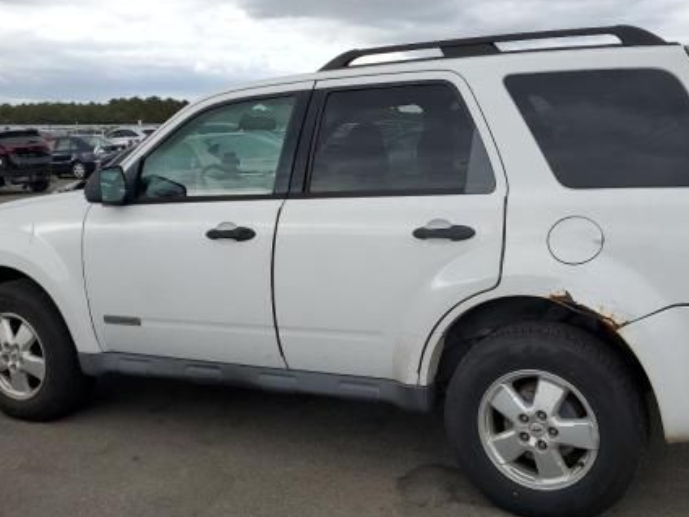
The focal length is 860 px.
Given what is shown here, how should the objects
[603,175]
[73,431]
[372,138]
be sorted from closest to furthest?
[603,175] < [372,138] < [73,431]

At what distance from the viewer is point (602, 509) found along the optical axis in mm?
3196

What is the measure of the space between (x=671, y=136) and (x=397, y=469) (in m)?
1.89

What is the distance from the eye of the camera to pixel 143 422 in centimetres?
467

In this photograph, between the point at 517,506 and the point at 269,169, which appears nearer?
the point at 517,506

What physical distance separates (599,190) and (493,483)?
1212 mm

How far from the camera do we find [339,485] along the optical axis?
12.3 feet

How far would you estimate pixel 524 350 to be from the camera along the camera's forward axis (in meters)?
3.19

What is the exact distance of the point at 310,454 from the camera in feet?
13.5

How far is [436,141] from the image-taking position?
11.5 feet

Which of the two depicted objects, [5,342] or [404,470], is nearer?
[404,470]

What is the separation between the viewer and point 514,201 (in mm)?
3235

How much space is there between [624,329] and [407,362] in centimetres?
90

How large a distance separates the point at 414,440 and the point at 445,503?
2.46 feet

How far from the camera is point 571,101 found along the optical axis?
3.25 meters

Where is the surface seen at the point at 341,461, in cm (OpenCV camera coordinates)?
(-1, 95, 403)

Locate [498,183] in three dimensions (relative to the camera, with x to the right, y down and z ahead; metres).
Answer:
(0.59, -0.29, 3.29)

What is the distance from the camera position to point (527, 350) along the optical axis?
318 centimetres

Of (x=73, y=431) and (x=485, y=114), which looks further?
(x=73, y=431)

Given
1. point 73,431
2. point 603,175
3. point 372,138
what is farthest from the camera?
point 73,431

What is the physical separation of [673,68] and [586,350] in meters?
1.08

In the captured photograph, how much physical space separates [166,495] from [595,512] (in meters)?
1.80

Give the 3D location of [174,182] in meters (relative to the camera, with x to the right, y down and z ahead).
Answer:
(-0.80, -0.36, 4.17)
